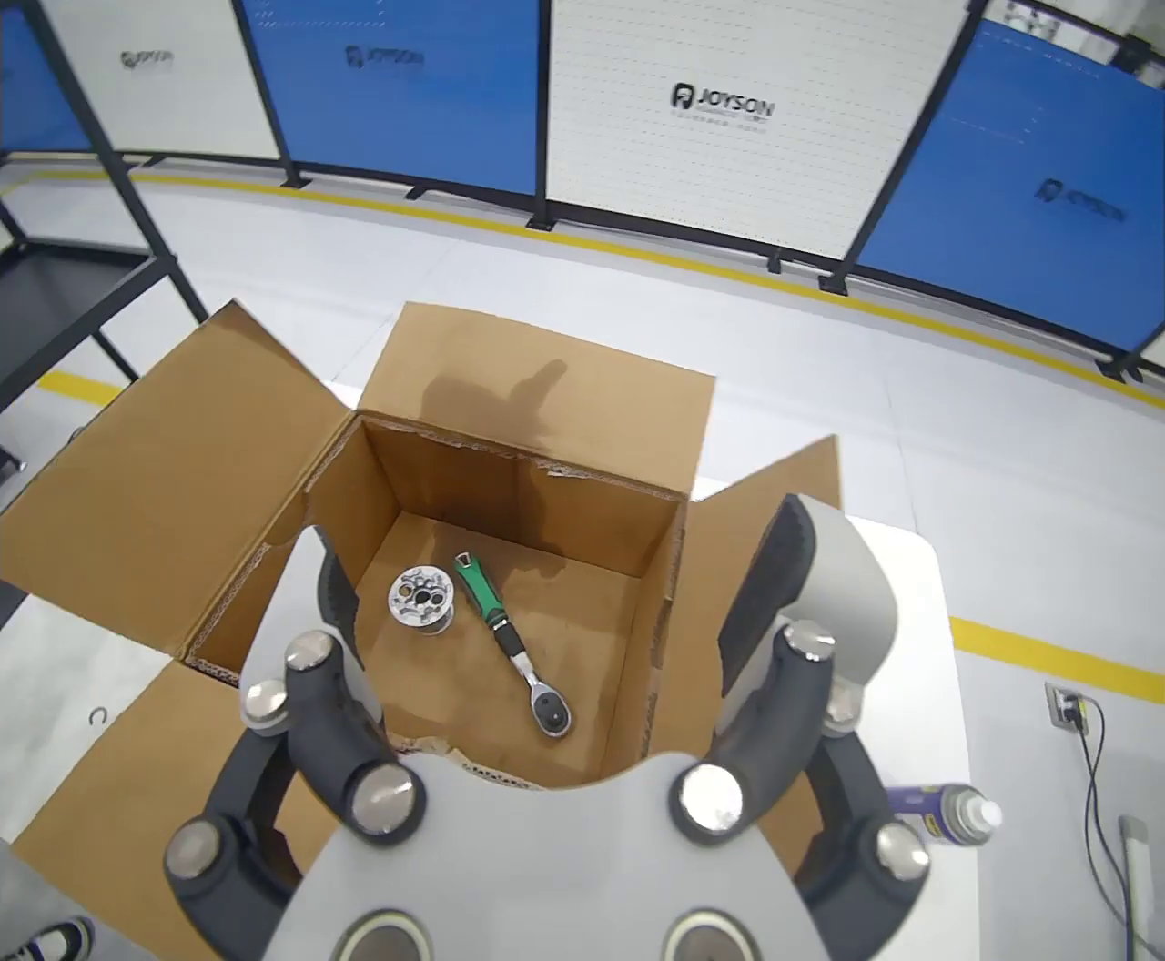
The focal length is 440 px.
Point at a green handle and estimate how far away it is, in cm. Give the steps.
Position in the image: (479, 589)
Opposite edges: (459, 553), (498, 620)
Span in the image = sqrt((498 - 459)**2 + (620 - 553)**2) = 78 px
Actual span ~ 8.2 cm
Distance = focal length * actual span / span in the image = 440 * 8.2 / 78 = 46.3 cm
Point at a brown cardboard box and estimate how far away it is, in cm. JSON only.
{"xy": [540, 451], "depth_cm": 36.9}
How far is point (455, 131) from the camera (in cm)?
195.7
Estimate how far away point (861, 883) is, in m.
0.060
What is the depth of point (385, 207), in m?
2.153
